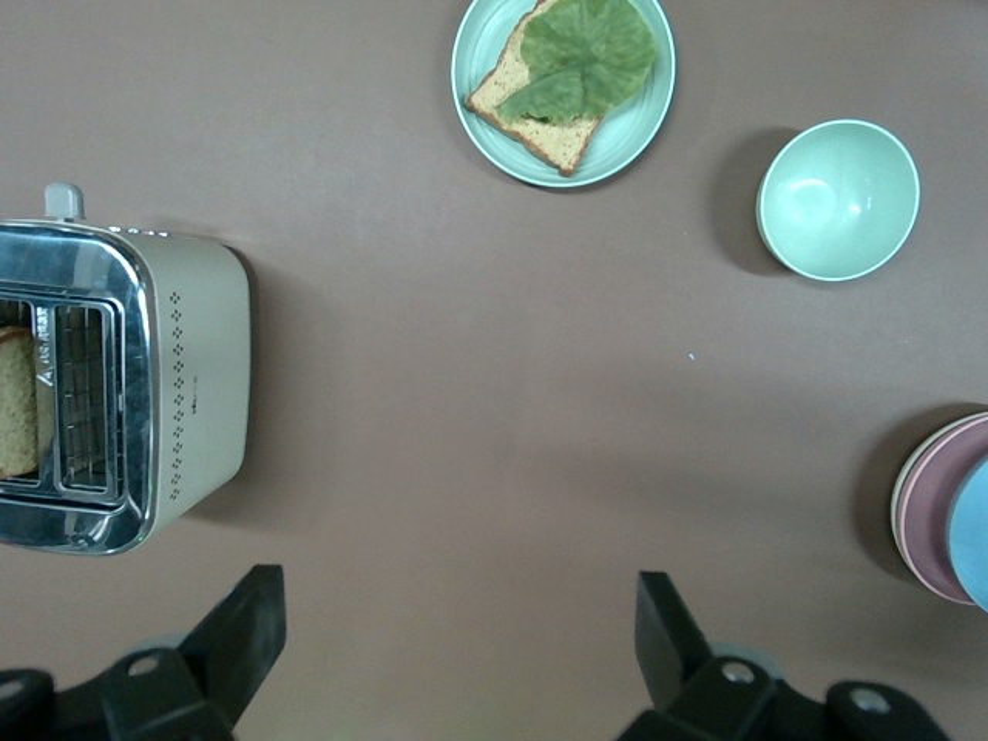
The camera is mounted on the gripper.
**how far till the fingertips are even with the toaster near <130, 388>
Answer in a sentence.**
For the fingertips to be even with the toaster near <130, 388>, the arm must advance 27.2 cm.

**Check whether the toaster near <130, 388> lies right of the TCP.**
no

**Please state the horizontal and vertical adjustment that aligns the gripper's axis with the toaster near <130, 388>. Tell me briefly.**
Shift 25.9 cm left and 3.0 cm up.

